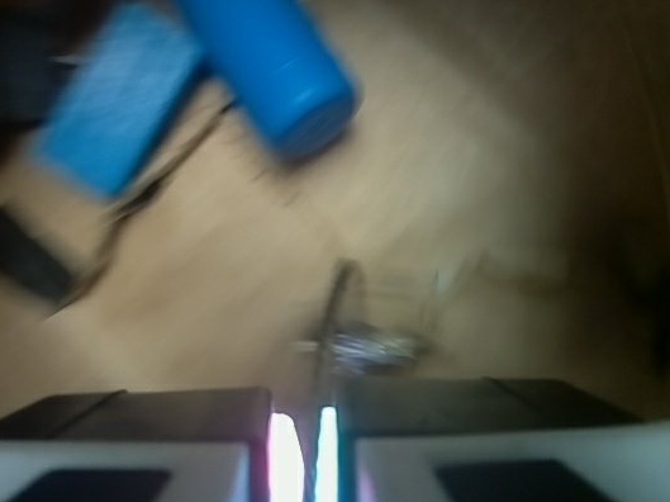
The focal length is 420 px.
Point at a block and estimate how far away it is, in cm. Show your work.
Location: (112, 98)
Opposite edges: (68, 175), (175, 20)
Apparent size = sqrt((175 - 68)**2 + (175 - 20)**2) = 188 px
Real size ~ 6.2 cm
Depth = focal length * real size / apparent size = 420 * 6.2 / 188 = 13.9 cm
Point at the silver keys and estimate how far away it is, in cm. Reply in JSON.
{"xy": [371, 342], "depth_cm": 15.4}
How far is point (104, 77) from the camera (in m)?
0.131
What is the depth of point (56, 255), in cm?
15.9
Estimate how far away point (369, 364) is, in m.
0.154
